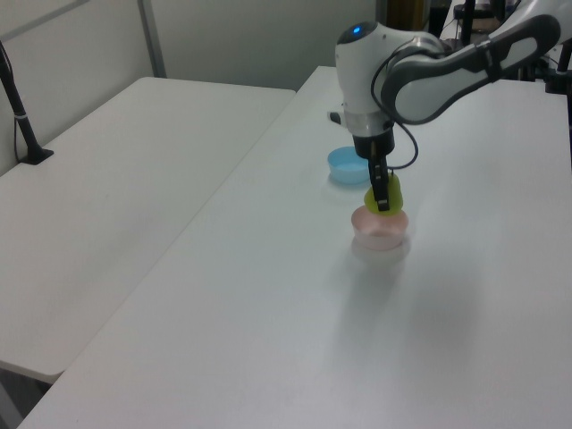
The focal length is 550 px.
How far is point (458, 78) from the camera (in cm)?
79.3
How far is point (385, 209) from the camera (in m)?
1.060
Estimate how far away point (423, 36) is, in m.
0.885
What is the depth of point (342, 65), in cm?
89.6
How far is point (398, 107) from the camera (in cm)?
82.5
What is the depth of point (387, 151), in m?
0.994
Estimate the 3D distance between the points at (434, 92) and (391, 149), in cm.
20.7
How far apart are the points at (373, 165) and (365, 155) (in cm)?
2.5
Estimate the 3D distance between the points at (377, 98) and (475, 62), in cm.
18.5
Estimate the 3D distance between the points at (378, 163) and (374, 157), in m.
0.014
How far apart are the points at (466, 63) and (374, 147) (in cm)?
24.4
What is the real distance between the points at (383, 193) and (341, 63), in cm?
26.4
